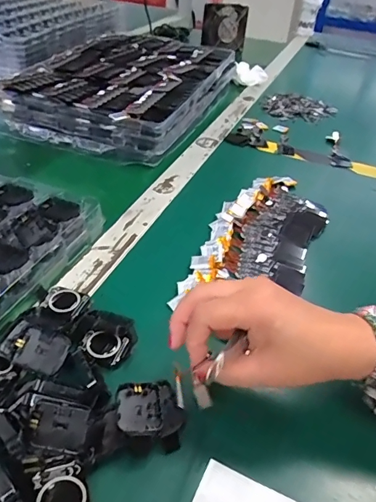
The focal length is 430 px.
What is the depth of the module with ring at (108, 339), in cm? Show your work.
Edges: (77, 322), (132, 349)
Actual size ≈ 5.4 cm
Apparent size = √((132 − 77)² + (349 − 322)²) = 61 px
Distance from the camera = focal length × actual size / apparent size = 430 × 5.4 / 61 = 38.1 cm
